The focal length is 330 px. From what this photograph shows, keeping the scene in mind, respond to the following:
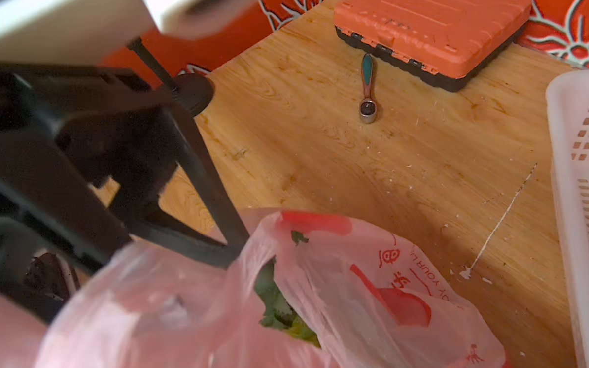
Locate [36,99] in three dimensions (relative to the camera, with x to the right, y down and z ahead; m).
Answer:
(-0.081, -0.024, 0.116)

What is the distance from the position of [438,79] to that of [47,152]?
0.495 metres

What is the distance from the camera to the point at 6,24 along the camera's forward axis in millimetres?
111

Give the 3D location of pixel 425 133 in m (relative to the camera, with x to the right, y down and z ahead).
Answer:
(0.186, -0.066, 0.456)

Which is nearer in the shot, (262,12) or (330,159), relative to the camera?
(330,159)

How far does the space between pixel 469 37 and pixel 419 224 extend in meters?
0.281

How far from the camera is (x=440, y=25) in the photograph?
0.501 meters

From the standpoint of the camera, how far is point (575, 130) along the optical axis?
33.6 centimetres

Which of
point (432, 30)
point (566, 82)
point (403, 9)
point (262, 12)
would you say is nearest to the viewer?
point (566, 82)

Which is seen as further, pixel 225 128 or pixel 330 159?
pixel 225 128

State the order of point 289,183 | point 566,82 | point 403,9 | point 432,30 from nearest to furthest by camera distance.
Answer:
point 566,82
point 289,183
point 432,30
point 403,9

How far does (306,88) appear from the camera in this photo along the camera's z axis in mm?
577

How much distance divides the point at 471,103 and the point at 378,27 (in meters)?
0.186

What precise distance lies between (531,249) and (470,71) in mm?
257

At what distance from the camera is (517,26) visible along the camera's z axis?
0.493m

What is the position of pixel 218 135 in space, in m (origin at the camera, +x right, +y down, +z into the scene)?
(-0.118, -0.071, 0.556)

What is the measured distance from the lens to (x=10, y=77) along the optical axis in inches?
4.62

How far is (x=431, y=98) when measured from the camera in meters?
0.495

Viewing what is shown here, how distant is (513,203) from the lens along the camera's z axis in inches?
14.23

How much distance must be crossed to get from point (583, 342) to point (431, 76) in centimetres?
39.9

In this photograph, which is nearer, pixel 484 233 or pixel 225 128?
pixel 484 233

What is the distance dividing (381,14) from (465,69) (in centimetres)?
17.2

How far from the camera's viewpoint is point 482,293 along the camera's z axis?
0.313 metres
